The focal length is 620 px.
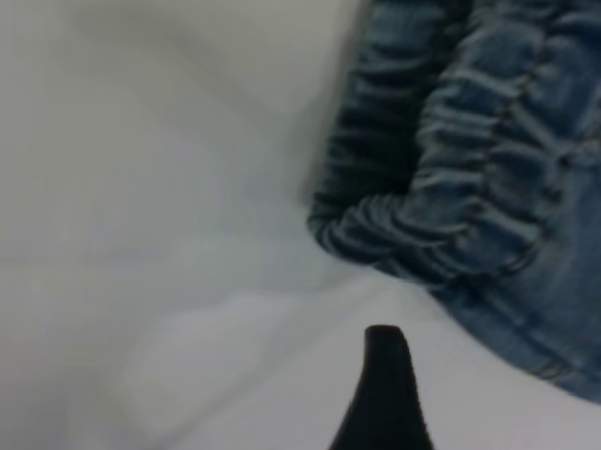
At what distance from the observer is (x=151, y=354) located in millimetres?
262

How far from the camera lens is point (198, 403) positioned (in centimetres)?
27.7

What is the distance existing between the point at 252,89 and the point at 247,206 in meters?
0.045

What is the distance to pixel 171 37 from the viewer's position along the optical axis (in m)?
0.204

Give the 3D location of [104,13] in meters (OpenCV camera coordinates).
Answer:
(-0.061, -0.066, 0.197)

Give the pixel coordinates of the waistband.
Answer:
(434,187)

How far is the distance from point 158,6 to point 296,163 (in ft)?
0.234

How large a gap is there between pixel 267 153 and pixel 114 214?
0.060 m

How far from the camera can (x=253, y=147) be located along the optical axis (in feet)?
0.741

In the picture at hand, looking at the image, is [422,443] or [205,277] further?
[205,277]

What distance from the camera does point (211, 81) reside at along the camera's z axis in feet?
0.698

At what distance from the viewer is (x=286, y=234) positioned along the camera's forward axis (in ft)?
0.800

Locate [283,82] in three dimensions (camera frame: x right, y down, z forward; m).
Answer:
(-0.006, -0.050, 0.217)

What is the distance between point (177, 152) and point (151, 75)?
28mm

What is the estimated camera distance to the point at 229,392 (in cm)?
27.8

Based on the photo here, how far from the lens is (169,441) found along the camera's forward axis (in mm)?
285

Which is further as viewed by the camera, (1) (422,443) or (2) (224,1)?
(2) (224,1)
